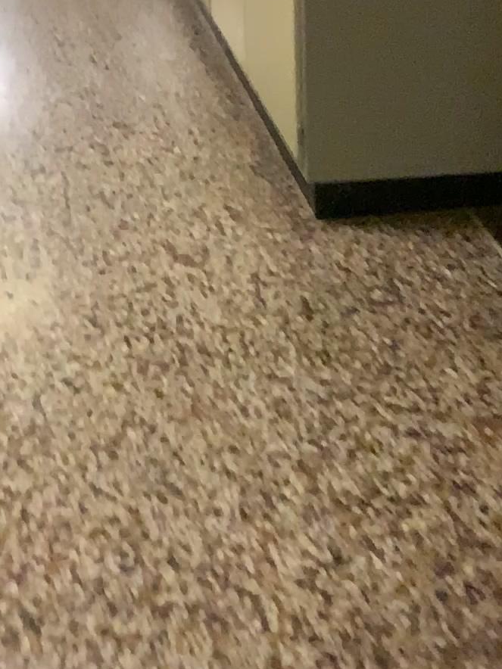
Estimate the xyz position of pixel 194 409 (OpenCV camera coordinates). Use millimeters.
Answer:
(-108, 141, 2322)

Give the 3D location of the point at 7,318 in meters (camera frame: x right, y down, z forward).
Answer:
(-0.53, -0.04, 2.62)

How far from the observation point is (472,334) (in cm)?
249

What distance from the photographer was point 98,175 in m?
3.21

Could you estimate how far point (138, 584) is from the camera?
193 centimetres

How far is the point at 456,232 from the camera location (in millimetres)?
2880

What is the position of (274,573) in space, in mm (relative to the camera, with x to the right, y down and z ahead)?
(36, 376, 1944)

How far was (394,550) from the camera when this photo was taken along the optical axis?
1978 mm

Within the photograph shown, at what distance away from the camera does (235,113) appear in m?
3.52

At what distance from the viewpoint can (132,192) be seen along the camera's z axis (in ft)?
10.2

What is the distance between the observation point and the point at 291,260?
2.78m

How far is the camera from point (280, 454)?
2.20 metres
